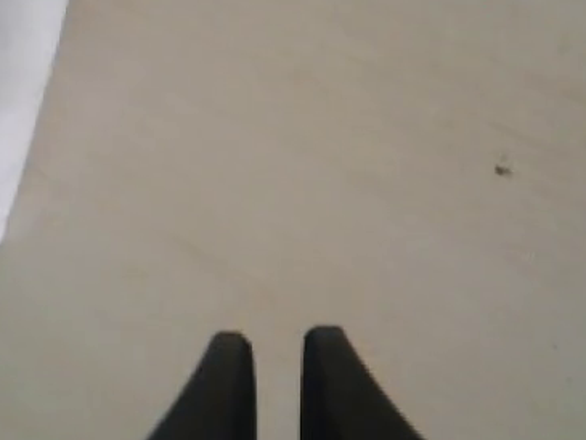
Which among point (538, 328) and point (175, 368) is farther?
point (175, 368)

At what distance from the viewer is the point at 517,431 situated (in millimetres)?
198

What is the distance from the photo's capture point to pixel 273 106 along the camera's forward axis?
0.199 meters

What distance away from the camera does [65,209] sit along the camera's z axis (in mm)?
226

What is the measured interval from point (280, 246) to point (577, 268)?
72 mm

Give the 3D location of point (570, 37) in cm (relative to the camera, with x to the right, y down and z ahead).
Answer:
(6.0, -4.0, 17.3)

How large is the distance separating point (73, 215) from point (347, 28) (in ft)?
0.315

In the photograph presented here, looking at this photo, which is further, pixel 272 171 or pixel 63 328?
pixel 63 328

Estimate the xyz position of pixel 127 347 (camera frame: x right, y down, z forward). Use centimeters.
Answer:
(-4.8, 3.7, 23.0)

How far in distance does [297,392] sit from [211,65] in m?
0.090

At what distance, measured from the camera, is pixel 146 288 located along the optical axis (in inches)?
8.78

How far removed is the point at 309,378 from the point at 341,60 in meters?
0.106

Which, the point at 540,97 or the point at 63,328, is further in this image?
the point at 63,328

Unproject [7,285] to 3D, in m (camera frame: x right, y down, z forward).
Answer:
(-0.086, 0.020, 0.238)

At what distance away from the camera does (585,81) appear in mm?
174

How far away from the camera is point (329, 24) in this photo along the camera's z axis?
7.44 inches

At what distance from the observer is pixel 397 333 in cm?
20.2

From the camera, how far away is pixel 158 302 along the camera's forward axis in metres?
0.223

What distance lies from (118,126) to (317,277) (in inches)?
2.68

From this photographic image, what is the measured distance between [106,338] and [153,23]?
92 millimetres

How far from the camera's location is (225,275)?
214 millimetres
